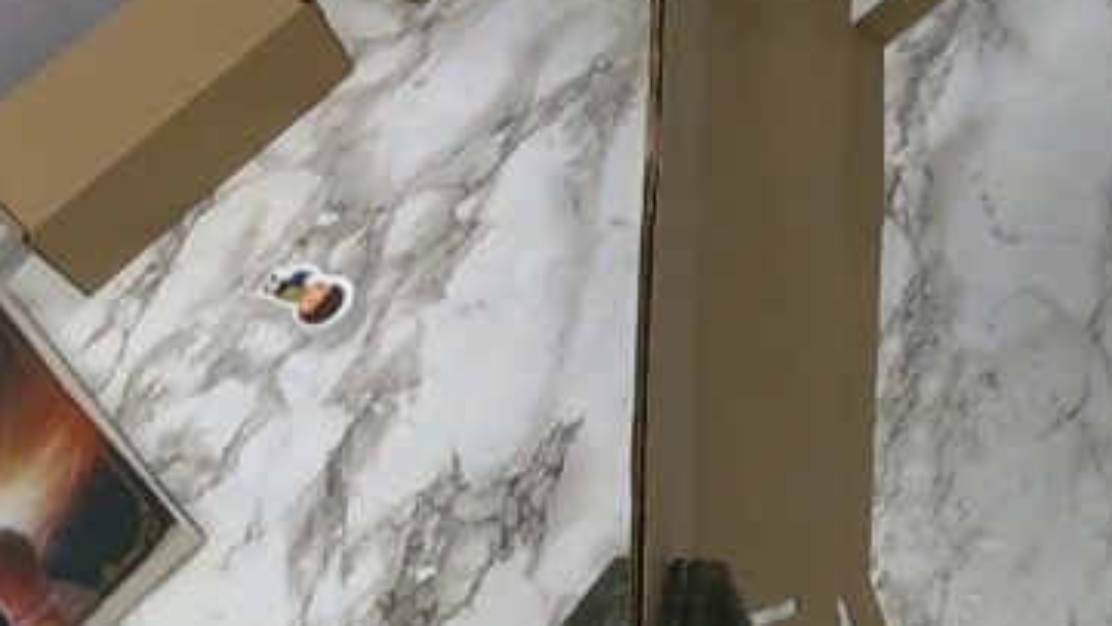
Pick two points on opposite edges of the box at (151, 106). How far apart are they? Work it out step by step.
Real size ≈ 10.1 cm
Opposite edges: (90, 33), (217, 184)
Apparent size = √((217 − 90)² + (184 − 33)²) = 197 px
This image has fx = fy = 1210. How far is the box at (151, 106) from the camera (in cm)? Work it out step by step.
Depth = focal length × real size ÷ apparent size = 1210 × 10.1 ÷ 197 = 62.0 cm
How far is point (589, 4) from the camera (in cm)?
63.6
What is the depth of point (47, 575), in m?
0.52
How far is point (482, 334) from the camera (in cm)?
55.1
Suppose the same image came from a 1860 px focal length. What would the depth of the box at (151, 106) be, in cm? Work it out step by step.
Depth = focal length × real size ÷ apparent size = 1860 × 10.1 ÷ 197 = 95.4 cm
